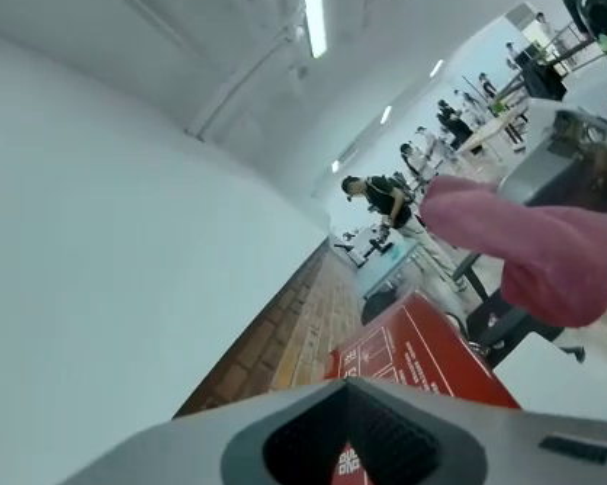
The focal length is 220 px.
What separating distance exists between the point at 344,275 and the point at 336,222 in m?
1.917

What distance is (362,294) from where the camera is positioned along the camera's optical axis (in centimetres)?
214.9

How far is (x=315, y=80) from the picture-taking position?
101.15 inches

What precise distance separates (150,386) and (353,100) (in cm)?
375.0

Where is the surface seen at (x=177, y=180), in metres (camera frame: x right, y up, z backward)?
(-0.469, 0.234, -0.787)

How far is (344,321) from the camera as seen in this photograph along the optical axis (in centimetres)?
123.7

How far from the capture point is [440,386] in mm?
131

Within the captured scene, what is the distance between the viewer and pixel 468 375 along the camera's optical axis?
0.119 metres

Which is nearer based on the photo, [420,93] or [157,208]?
[157,208]

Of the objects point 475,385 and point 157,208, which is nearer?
point 475,385

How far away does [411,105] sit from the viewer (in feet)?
11.748

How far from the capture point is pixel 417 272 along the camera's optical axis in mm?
2504

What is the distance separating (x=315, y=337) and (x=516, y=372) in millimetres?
742

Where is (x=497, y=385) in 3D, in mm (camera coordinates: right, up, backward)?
(129, -96, -95)

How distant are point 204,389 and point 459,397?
45.5 centimetres

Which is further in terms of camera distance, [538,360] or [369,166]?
[369,166]

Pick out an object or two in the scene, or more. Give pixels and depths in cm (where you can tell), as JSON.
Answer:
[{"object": "box", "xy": [410, 355], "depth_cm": 18.9}, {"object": "cloth", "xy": [533, 246]}]

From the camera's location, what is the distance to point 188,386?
0.785 ft
